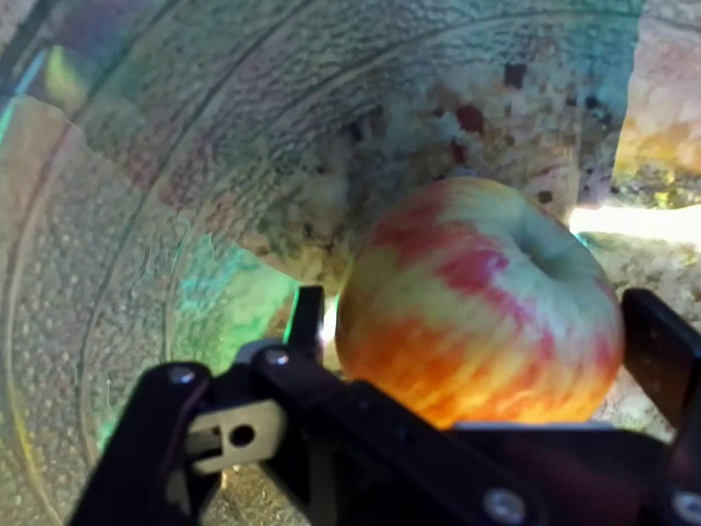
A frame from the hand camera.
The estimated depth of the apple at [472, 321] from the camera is 12.4 centimeters.
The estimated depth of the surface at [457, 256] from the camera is 13.1 centimeters.
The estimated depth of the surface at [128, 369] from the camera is 16.7 centimeters.
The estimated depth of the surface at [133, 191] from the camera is 14.3 centimeters.
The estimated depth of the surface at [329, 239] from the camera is 20.7 centimeters.
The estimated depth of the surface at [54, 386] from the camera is 14.8 centimeters.
